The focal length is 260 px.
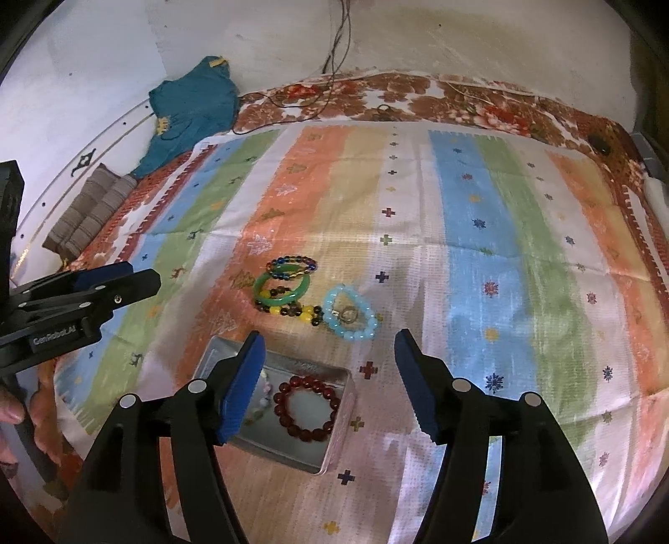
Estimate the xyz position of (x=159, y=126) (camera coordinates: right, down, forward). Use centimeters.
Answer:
(-70.9, -59.7, 73.4)

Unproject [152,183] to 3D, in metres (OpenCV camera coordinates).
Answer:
(-0.577, -0.287, 0.630)

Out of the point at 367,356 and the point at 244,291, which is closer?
the point at 367,356

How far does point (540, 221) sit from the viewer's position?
12.76 inches

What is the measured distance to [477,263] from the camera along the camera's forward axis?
0.299 meters

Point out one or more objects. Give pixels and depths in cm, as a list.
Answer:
- tin [339,423]: 18.0 cm
- striped bedspread [481,234]: 32.6 cm

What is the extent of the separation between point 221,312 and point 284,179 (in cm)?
28.8

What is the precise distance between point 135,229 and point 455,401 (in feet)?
2.330

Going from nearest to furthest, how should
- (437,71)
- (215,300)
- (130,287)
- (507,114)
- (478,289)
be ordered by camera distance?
(130,287) → (478,289) → (215,300) → (507,114) → (437,71)

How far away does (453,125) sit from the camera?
21.49 inches

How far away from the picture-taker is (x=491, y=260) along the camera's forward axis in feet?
0.979

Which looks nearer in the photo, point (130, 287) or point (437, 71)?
point (130, 287)

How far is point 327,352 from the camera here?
0.891 feet

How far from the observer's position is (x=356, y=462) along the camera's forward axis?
0.628 feet

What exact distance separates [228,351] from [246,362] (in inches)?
6.49

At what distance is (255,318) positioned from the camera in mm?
310

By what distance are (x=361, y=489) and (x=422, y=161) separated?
51.8cm

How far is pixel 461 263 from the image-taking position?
30.2cm
